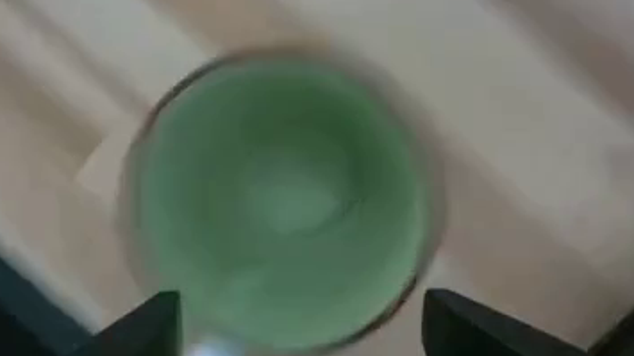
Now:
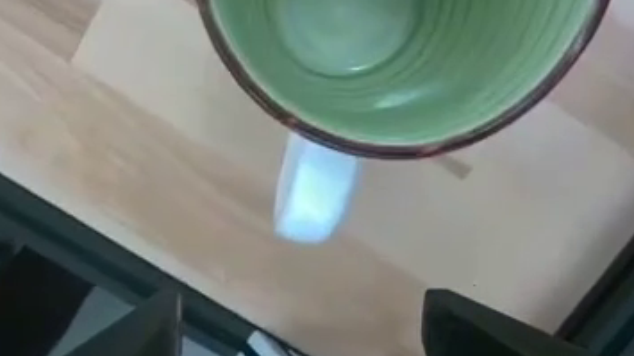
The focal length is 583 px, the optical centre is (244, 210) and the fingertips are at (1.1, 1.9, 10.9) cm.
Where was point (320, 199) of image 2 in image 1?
[219, 354]
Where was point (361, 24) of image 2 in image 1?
[300, 198]
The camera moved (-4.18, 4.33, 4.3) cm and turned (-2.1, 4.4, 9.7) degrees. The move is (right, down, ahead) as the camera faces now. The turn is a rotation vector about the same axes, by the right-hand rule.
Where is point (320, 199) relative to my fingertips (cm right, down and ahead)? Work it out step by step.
In image 1: (219, 354)
Lens distortion: small
With the camera's turn undone = (219, 354) rotated by (2.1, -4.4, -9.7) degrees = (197, 338)
Shift in y = 338 - 199 = 139 px
Pixels from centre = 338 - 210 = 128 px
Depth = (focal length × move down - pixels from centre × move ahead) / shift = (583 × 4.33 - 128 × 4.3) / 139 = (2524.39 - 550.4) / 139 = 1973.99 / 139 = 14.2 cm
Right of the camera = (x - centre x) × depth / focal length = (320 - 244) × 14.2 / 583 = 1.9 cm
Down from the camera = (y - centre y) × depth / focal length = (199 - 210) × 14.2 / 583 = -0.3 cm
From the fingertips = (right, down, depth) - fingertips = (1.9, -0.3, 14.2) - (1.1, 1.9, 10.9) = (0.8, -2.2, 3.3) cm
Would closing now pinch that exact spot? no
